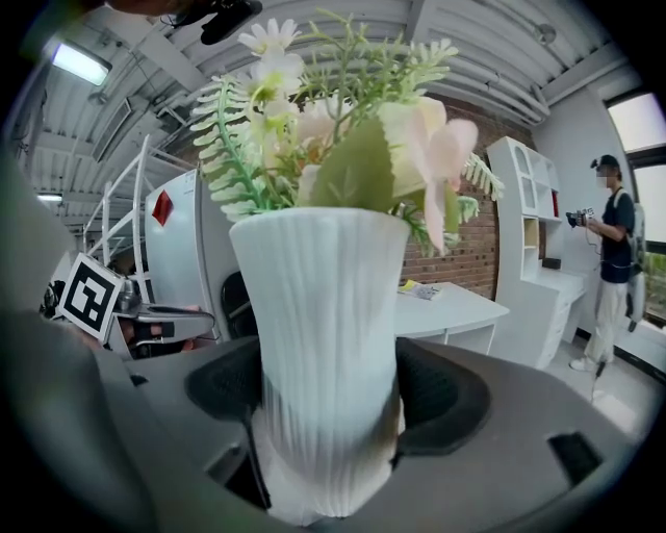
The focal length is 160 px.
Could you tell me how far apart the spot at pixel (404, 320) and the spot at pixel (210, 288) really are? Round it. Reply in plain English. Straight line: 95 centimeters.
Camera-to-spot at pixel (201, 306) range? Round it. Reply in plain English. Approximately 65 centimeters.
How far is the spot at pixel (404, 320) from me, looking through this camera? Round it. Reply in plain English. I'd say 64 centimeters.
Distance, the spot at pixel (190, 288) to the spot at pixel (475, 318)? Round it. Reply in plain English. Straight line: 136 centimeters.
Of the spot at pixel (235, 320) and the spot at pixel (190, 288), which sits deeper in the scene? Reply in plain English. The spot at pixel (235, 320) is more distant.
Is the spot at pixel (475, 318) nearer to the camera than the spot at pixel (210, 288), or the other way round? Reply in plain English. It looks like the spot at pixel (475, 318) is nearer.
